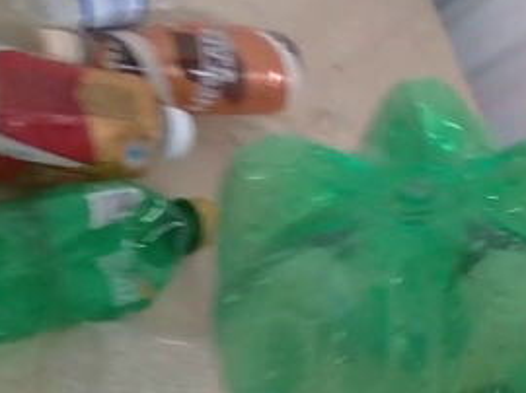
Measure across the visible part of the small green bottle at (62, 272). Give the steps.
True span ≈ 6.2 cm
Edge pixels: (45, 189), (74, 324)
Span in the image = √((74 − 45)² + (324 − 189)²) = 138 px
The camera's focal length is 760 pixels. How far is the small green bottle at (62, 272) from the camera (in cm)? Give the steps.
Depth = focal length × true span ÷ span in the image = 760 × 6.2 ÷ 138 = 34.1 cm
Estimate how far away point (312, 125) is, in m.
0.583
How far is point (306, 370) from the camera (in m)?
0.092
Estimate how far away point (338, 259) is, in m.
0.097
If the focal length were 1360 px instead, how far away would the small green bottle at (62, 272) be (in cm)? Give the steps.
Depth = focal length × true span ÷ span in the image = 1360 × 6.2 ÷ 138 = 61.1 cm
